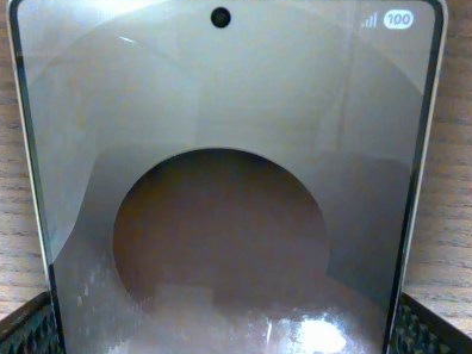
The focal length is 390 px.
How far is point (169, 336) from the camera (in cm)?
9.3
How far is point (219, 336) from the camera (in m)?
0.092
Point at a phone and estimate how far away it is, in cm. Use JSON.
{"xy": [227, 100], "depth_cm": 7.5}
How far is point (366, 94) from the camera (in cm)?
7.4
